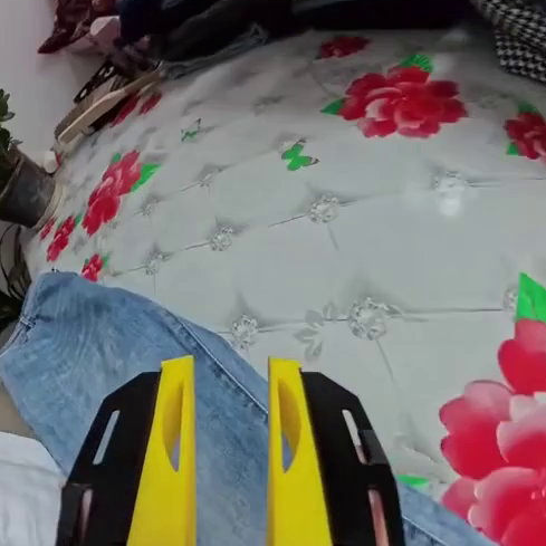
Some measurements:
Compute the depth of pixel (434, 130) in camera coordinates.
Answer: 29.9cm
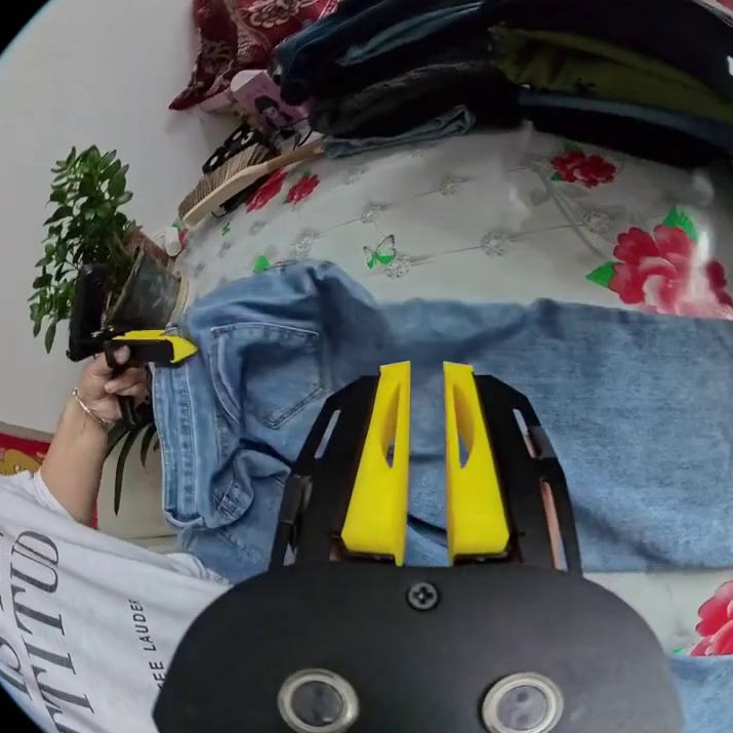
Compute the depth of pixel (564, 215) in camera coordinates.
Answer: 23.7cm
